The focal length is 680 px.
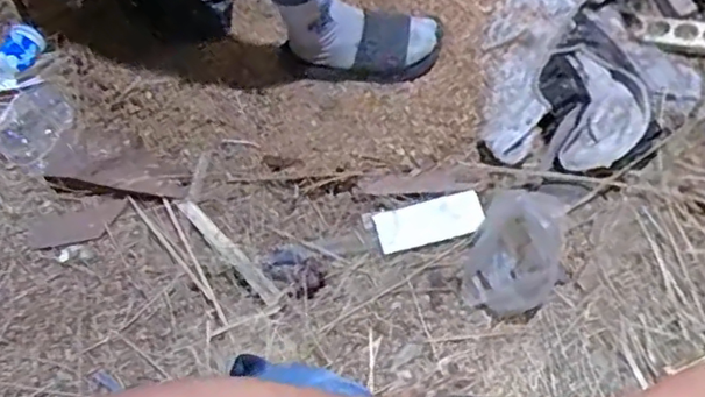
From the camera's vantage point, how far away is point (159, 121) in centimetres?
110.0

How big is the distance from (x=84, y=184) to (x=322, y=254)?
15.18 inches

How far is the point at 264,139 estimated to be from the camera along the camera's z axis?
1106mm

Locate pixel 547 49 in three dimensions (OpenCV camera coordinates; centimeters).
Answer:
(30.4, -23.4, 114.3)

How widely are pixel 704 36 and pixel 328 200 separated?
2.286 ft

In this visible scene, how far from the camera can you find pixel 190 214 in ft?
3.330

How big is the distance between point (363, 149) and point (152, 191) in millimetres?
334

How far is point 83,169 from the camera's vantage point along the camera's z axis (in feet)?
3.348

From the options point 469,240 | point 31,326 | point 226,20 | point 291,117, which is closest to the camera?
point 31,326

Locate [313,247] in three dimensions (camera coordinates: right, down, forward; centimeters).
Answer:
(-5.9, 7.3, 101.0)

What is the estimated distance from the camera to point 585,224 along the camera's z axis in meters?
1.027

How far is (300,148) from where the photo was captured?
3.579 feet

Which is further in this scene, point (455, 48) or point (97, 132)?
point (455, 48)

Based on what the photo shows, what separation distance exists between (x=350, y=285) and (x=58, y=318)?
1.382 feet

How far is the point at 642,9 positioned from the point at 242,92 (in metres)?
0.695

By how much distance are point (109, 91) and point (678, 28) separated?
96.2 centimetres

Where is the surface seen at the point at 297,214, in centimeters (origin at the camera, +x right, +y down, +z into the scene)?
(-8.7, 2.6, 105.6)

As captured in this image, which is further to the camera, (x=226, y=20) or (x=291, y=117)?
(x=226, y=20)

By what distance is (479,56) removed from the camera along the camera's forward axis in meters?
1.199

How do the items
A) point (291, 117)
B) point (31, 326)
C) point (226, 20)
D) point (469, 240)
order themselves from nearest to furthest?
point (31, 326)
point (469, 240)
point (291, 117)
point (226, 20)

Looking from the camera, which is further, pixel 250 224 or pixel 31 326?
pixel 250 224

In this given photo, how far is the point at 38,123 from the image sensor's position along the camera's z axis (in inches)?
41.82

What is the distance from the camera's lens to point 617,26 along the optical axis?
3.996 feet
